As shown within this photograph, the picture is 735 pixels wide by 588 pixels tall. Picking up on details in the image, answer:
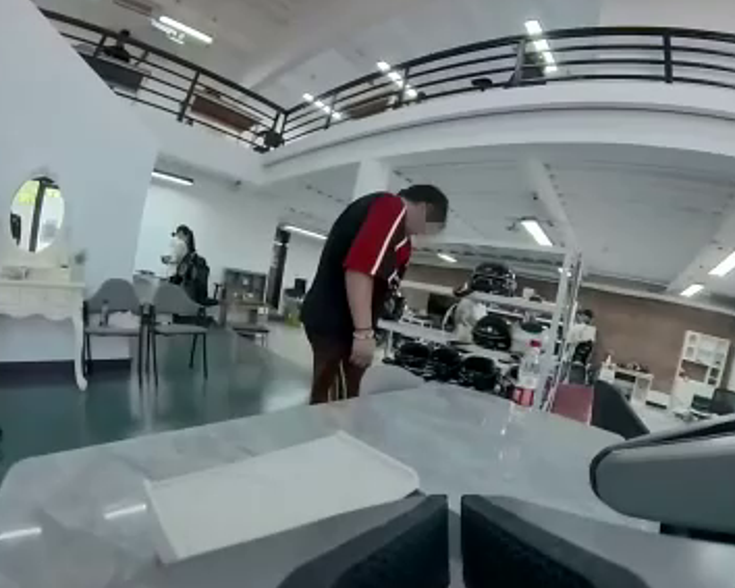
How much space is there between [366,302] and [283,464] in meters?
0.856

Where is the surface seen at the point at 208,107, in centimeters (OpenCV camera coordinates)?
(-231.2, -263.9, 422.2)

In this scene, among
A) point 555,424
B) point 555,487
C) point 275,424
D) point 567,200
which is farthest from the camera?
point 567,200

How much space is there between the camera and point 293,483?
290 mm

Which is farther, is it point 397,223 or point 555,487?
point 397,223

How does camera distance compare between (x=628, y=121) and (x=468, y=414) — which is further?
(x=628, y=121)

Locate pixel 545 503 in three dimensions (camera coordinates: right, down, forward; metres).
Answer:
(0.256, 0.317, 0.354)

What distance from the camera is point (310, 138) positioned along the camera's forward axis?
13.107 feet

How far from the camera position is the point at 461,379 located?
243.5cm

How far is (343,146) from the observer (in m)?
3.598

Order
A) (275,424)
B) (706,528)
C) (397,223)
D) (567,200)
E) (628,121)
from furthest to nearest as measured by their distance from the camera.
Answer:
(567,200) → (628,121) → (397,223) → (275,424) → (706,528)

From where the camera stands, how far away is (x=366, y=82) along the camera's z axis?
12.393 ft

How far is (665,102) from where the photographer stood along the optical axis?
1320 mm

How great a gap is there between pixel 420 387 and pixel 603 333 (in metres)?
5.216

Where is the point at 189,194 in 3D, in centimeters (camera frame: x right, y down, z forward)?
(-284.6, -161.5, 495.5)

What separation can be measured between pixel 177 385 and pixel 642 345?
642.6 centimetres

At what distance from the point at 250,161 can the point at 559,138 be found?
4235 mm

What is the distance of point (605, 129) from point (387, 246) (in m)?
1.839

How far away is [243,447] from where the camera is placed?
0.485 metres

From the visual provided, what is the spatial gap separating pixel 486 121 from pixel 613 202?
196.1cm

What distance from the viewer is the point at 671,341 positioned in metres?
3.653

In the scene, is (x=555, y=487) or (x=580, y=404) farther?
(x=580, y=404)

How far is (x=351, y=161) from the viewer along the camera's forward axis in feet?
11.324
